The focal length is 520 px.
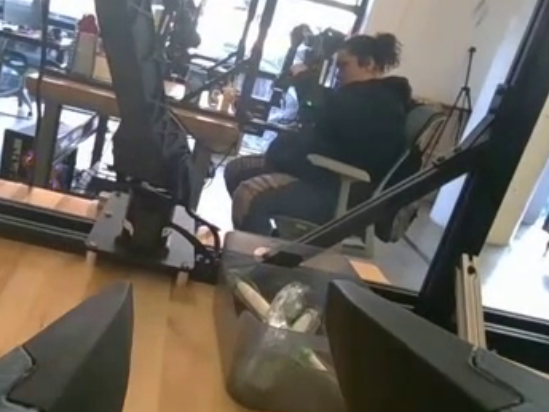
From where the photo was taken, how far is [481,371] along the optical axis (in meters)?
0.07

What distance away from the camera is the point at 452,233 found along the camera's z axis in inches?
24.90

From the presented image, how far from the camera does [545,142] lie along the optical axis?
4147 mm

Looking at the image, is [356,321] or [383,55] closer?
[356,321]

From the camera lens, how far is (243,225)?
217.3 centimetres

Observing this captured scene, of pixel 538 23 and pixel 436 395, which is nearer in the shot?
pixel 436 395

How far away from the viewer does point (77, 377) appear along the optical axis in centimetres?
6.3

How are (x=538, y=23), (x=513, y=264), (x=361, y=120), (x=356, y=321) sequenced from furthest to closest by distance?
1. (x=513, y=264)
2. (x=361, y=120)
3. (x=538, y=23)
4. (x=356, y=321)

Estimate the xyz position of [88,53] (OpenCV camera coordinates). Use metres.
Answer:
(-0.715, -0.587, 1.897)

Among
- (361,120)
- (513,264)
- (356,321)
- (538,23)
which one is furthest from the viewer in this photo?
(513,264)

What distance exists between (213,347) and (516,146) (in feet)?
1.27

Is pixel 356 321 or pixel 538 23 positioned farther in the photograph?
pixel 538 23

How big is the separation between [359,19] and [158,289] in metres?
4.22

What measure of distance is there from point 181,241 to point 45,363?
0.56m

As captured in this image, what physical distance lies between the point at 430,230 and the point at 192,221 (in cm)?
374.3

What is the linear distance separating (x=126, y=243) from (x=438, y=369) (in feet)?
1.81

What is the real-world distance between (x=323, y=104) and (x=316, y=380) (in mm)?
1820

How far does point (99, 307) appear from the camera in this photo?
0.09 metres

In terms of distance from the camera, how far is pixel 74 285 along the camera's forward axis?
1.673 feet

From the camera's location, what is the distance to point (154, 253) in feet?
1.92

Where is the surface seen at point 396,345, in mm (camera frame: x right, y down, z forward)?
(18, 21, 82)

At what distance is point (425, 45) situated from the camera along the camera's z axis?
14.381 ft

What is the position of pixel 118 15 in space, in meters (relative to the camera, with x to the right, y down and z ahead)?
(-0.135, -0.166, 0.432)
